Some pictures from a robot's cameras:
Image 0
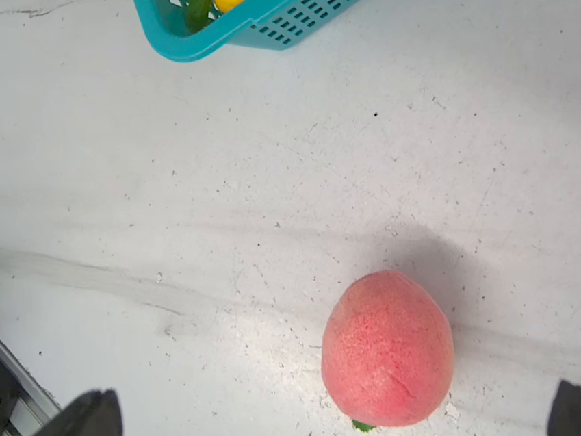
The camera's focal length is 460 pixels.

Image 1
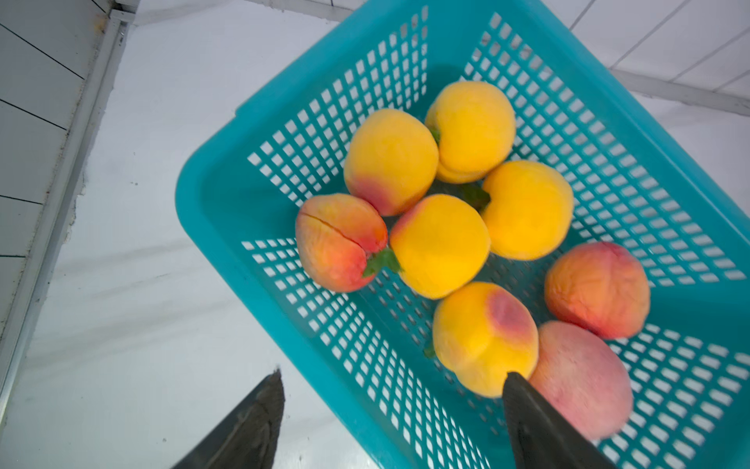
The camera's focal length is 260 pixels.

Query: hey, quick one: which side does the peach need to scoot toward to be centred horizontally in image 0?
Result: Left.
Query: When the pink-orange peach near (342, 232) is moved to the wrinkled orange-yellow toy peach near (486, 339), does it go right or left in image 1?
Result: Right.
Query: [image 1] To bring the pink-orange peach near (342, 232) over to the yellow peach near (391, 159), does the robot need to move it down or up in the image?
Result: Up.
